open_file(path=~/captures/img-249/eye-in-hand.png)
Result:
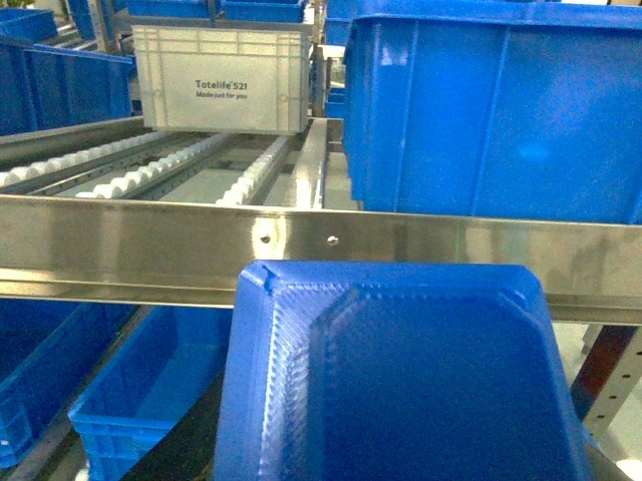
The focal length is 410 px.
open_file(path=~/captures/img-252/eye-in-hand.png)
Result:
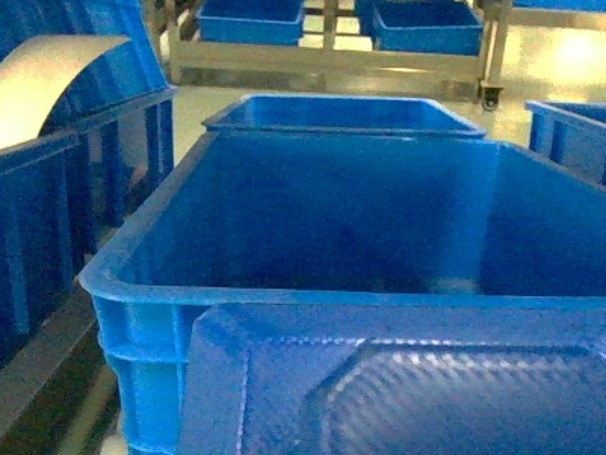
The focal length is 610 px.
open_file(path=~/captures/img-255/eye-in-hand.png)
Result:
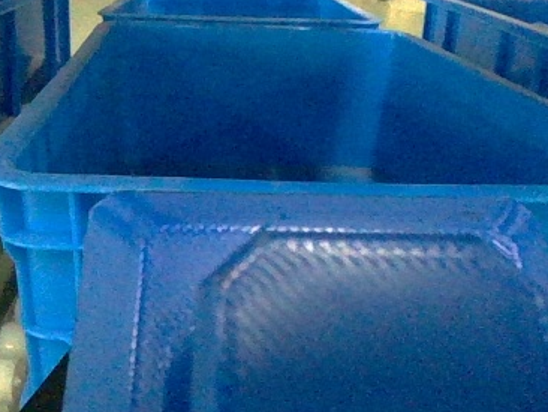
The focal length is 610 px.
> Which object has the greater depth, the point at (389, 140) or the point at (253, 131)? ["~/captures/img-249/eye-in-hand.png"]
the point at (253, 131)
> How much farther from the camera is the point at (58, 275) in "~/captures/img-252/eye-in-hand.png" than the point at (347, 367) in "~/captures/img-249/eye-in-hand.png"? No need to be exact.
54cm
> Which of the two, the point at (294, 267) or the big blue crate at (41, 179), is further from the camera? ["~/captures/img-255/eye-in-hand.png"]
the big blue crate at (41, 179)
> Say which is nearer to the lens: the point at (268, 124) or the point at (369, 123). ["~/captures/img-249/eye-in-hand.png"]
the point at (369, 123)
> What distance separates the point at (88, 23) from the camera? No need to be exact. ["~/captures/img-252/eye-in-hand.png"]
77cm
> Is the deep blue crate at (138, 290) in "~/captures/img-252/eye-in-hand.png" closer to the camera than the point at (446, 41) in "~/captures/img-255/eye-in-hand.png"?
yes
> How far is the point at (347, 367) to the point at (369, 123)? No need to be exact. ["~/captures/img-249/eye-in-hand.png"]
28cm
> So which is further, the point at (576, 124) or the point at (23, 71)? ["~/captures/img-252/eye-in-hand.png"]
the point at (576, 124)
